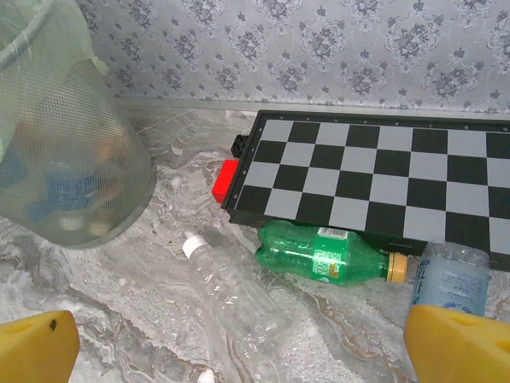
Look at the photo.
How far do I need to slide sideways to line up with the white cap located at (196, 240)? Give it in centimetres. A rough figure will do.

left 5

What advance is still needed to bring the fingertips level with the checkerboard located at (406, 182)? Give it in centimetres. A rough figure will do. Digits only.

29

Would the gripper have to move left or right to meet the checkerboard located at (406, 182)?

right

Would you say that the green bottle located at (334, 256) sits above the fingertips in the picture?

yes

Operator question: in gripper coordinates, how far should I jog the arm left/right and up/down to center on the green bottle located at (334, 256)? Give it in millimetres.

right 100; down 131

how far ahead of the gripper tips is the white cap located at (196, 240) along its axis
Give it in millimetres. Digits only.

286

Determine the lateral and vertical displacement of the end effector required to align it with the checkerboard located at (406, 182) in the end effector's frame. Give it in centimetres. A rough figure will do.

right 20; down 8

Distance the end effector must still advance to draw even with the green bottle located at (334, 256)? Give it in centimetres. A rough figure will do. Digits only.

22

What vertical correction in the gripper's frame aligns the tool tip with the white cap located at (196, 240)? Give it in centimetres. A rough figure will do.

down 15

